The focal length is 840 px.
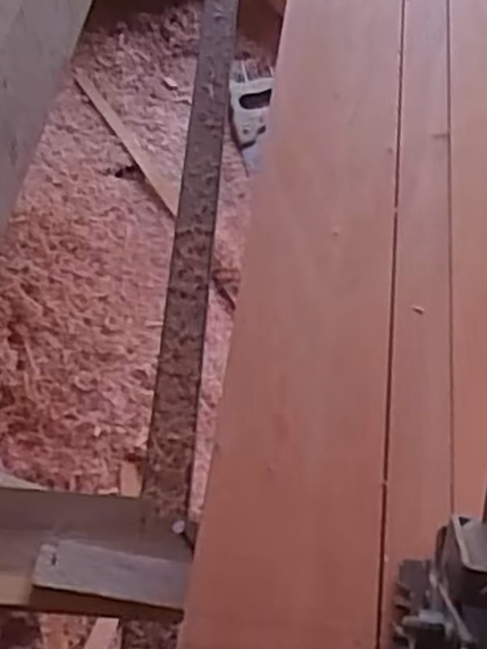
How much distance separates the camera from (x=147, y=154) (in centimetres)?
140.8

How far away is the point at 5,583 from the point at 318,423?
0.547 feet

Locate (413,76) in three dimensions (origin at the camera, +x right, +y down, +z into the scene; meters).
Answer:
(0.108, -0.158, 0.518)

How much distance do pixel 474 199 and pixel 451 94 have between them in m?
0.080

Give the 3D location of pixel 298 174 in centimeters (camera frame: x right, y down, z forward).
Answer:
(3.2, -8.6, 47.6)

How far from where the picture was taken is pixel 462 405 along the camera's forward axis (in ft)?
1.358

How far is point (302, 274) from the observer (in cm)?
44.4

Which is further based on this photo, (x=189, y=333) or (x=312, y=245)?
(x=189, y=333)

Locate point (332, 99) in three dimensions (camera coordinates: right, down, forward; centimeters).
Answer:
(5.5, -13.8, 50.4)

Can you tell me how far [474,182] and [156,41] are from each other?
1.245 meters

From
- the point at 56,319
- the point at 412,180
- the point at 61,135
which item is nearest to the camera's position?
the point at 412,180

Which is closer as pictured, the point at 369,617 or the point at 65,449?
the point at 369,617

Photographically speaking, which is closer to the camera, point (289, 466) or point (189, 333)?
point (289, 466)

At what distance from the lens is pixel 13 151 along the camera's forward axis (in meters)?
0.706

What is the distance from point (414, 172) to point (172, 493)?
0.258 m

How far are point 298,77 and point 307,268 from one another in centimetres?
13.8

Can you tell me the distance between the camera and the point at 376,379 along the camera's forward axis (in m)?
0.417

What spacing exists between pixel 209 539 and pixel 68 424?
633mm

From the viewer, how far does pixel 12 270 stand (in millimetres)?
1034

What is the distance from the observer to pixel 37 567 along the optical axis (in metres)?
0.424

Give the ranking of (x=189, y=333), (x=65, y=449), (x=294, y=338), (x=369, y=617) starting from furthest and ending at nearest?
(x=65, y=449) → (x=189, y=333) → (x=294, y=338) → (x=369, y=617)

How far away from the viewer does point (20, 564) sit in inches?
16.90

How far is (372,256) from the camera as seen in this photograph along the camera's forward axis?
0.451 m
